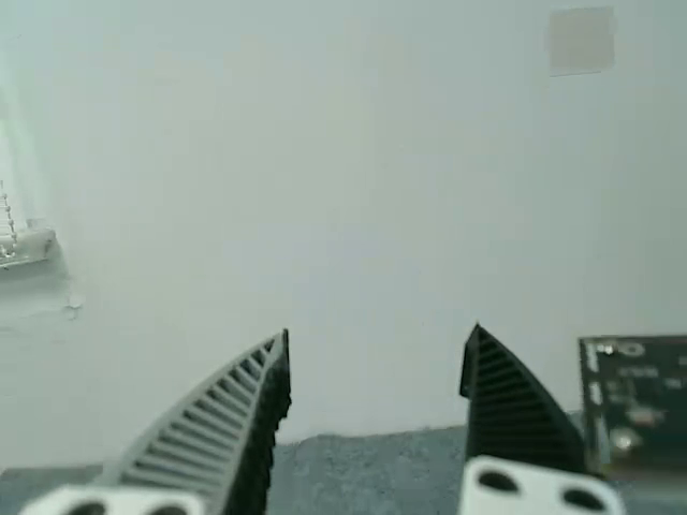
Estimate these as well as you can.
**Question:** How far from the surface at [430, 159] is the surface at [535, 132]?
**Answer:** 9.9 centimetres

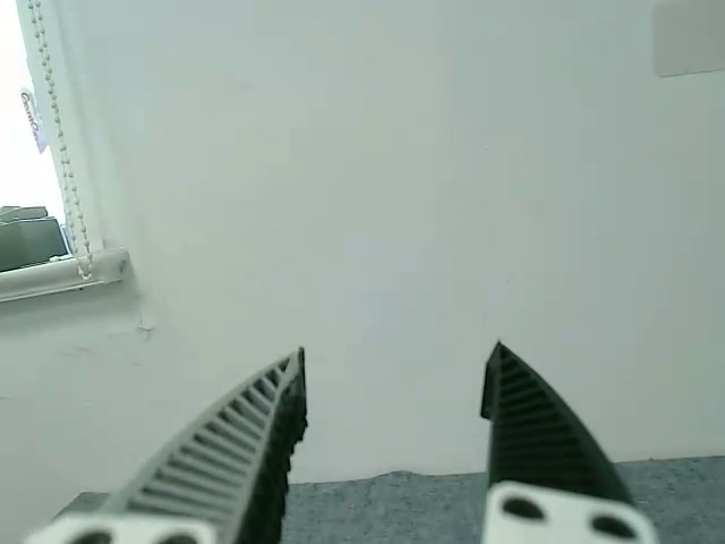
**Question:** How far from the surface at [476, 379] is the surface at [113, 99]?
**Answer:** 44.5 centimetres

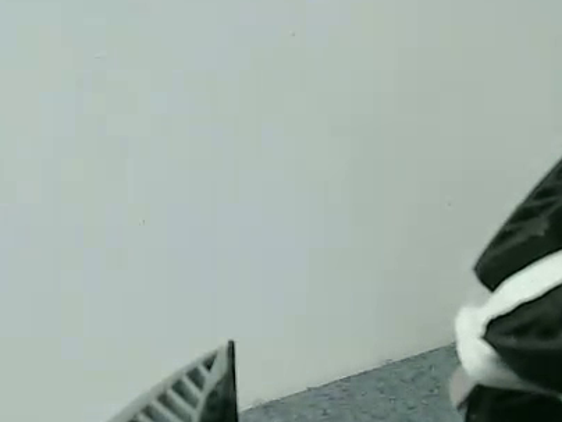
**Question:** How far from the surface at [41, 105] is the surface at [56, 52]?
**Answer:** 3.8 centimetres

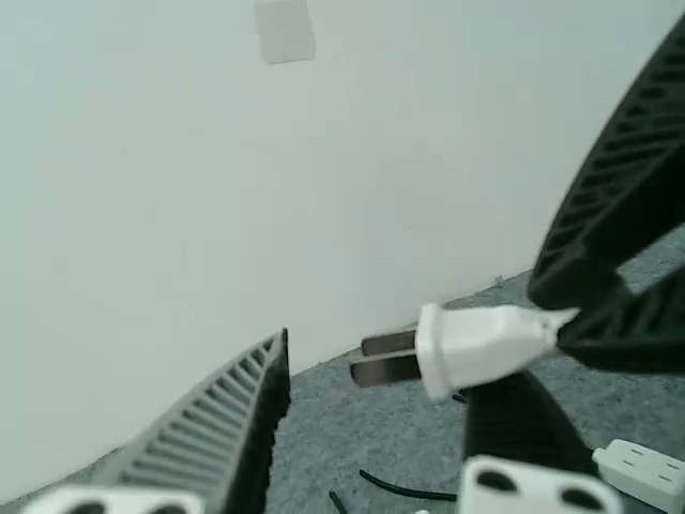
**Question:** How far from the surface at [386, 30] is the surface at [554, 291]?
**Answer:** 49.4 centimetres

